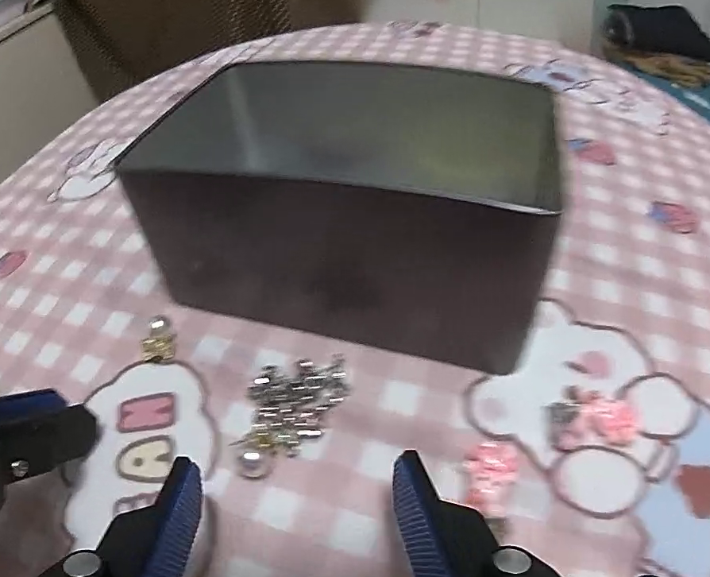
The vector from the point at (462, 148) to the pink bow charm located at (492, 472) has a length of 138mm.
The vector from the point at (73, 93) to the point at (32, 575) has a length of 1064mm.
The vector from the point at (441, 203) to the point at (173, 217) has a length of 90mm.
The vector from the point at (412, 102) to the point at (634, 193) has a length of 139mm.
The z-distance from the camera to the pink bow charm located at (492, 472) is 138mm.
